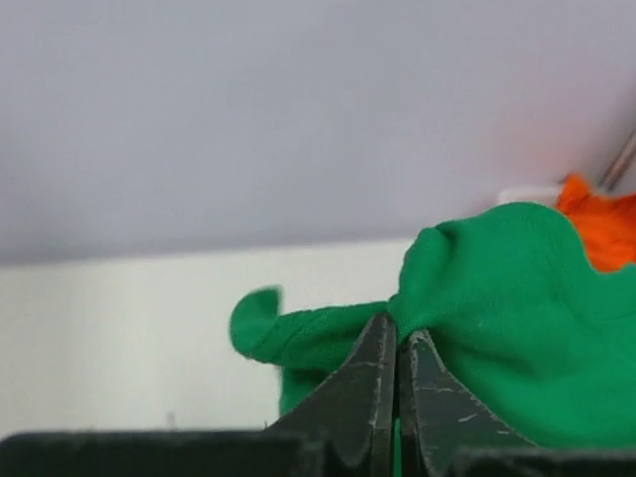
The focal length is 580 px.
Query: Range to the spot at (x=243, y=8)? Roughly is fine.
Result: 64 cm
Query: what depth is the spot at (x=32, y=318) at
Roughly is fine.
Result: 69 cm
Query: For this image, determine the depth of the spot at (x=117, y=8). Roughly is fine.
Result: 60 cm
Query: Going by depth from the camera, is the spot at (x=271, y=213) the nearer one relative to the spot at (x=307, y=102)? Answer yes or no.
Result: No
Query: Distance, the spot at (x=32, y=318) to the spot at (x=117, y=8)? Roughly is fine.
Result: 35 cm
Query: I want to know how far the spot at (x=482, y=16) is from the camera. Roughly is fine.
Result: 72 cm
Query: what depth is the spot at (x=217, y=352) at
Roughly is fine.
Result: 70 cm
